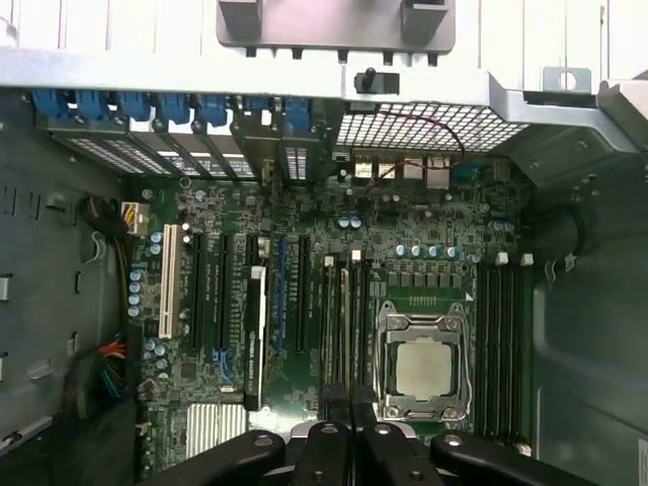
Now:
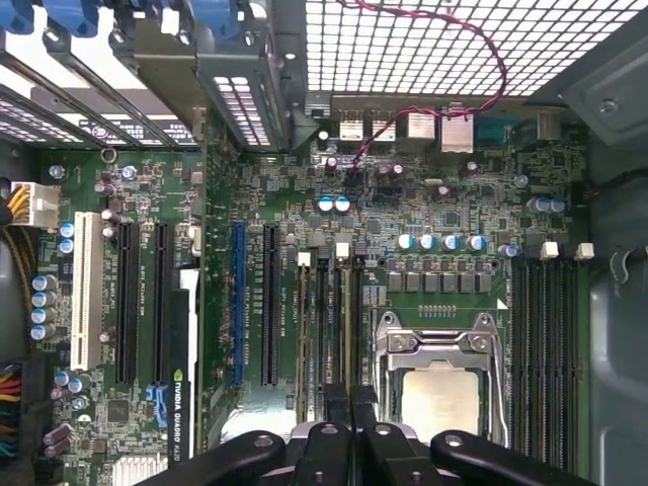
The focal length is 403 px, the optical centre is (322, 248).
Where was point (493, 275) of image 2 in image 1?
[463, 276]
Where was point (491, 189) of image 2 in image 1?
[462, 213]
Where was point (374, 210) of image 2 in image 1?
[378, 227]
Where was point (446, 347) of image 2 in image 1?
[428, 327]
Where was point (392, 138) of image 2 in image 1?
[392, 176]
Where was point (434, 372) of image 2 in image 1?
[420, 344]
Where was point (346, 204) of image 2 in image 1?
[359, 222]
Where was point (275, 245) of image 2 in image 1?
[307, 251]
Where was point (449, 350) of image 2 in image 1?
[430, 329]
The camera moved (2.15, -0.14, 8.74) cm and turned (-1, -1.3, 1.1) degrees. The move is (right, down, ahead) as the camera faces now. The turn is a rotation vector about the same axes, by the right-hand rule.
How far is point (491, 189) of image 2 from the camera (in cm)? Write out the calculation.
In image 1: (462, 213)
Lens distortion: small
Corrected for the turn = (462, 213) rotated by (1, 1.3, -1.1) degrees = (472, 203)
Disparity in x = 472 − 491 = -19 px
Pixels from centre = 472 − 322 = 150 px
Depth = (focal length × move right − pixels from centre × move ahead) ÷ disparity = (403 × 2.15 − 150 × 8.74) ÷ (-19) = (866.45 − 1311) ÷ (-19) = -444.55 ÷ (-19) = 23.4 cm
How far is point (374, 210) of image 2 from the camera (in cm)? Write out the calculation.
In image 1: (378, 227)
Lens distortion: small
Corrected for the turn = (378, 227) rotated by (1, 1.3, -1.1) degrees = (387, 219)
Disparity in x = 387 − 374 = 13 px
Pixels from centre = 387 − 322 = 65 px
Depth = (focal length × move right − pixels from centre × move ahead) ÷ disparity = (403 × 2.15 − 65 × 8.74) ÷ 13 = (866.45 − 568.1) ÷ 13 = 298.35 ÷ 13 = 23.0 cm
